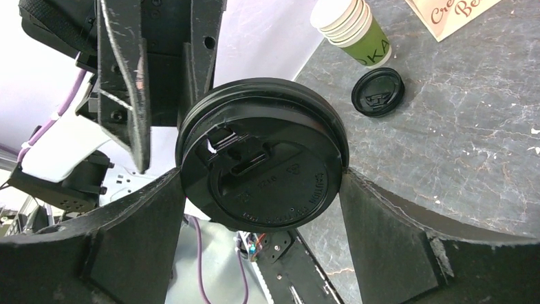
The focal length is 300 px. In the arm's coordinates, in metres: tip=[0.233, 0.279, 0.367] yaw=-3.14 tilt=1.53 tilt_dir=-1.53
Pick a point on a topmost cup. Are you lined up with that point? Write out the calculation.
Topmost cup: pixel (334, 7)
Going straight down, the gripper lands at: (262, 172)
Error right in the image ~ -0.020 m (measured in the arm's xy plane; from this camera angle, the point appears right of the landing spot)
Error up in the image ~ 0.398 m
Image right, in the arm's axes = (cos(yaw), sin(yaw)) = (cos(-3.14), sin(-3.14)) = (-1.000, -0.002)
Image up, in the arm's axes = (-sin(yaw), cos(yaw)) = (0.002, -1.000)
Move = error right * image right + error up * image up = -0.020 * (-1.000, -0.002) + 0.398 * (0.002, -1.000) = (0.021, -0.398) m
Target = tip + move = (0.233, 0.279) + (0.021, -0.398) = (0.254, -0.119) m
Distance to move = sqrt(0.021**2 + (-0.398)**2) = 0.399 m
Lined up (within 0.02 m)? 0.399 >= 0.02, so no
